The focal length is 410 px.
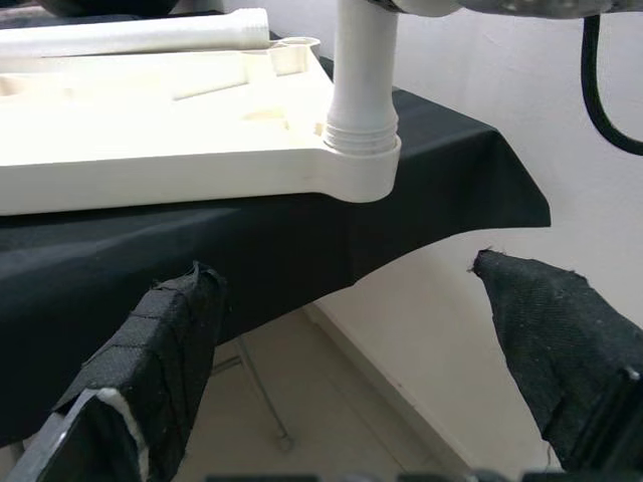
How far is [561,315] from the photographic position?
0.075 m

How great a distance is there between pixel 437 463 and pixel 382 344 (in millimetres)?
267

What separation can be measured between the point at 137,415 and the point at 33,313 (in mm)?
201

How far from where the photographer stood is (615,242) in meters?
0.419

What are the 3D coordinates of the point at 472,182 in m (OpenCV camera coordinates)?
(0.135, -0.055, 0.362)

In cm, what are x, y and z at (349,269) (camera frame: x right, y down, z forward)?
(2.1, 2.1, 32.5)

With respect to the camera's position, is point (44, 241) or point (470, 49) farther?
point (470, 49)

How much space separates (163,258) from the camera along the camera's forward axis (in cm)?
24.2

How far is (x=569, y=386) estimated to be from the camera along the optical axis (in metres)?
0.072

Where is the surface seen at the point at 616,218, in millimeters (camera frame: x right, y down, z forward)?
(302, -26, 411)

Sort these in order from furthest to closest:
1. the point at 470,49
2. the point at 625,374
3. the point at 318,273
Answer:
1. the point at 470,49
2. the point at 318,273
3. the point at 625,374

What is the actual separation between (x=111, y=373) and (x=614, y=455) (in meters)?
0.082

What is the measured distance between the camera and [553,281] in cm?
8.1

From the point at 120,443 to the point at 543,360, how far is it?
7.7 centimetres

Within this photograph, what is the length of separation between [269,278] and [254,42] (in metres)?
0.341

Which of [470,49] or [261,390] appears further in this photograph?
[261,390]

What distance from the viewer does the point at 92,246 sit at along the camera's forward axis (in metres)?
0.230

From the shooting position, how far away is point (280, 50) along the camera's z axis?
45.5 cm

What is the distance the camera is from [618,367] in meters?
0.063

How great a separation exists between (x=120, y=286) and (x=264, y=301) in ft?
0.318

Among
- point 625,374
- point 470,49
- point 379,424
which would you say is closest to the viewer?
point 625,374

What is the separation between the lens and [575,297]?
7.5 centimetres

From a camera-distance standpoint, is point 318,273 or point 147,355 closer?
point 147,355
